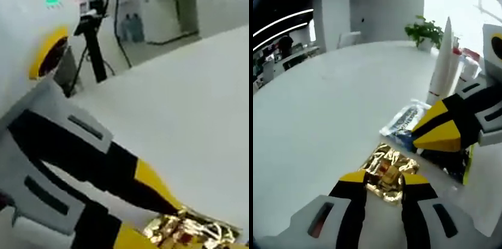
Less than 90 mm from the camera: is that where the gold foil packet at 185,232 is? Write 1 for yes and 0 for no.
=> 0
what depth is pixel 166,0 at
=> 3322 mm.
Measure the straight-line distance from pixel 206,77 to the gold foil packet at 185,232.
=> 293 mm.
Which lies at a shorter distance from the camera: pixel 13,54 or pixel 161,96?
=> Pixel 13,54.
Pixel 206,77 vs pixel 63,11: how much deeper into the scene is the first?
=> 294 mm.
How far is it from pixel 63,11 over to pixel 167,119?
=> 233 mm.
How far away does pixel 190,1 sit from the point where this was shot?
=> 3320 mm.
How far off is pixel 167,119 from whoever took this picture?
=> 317 mm.
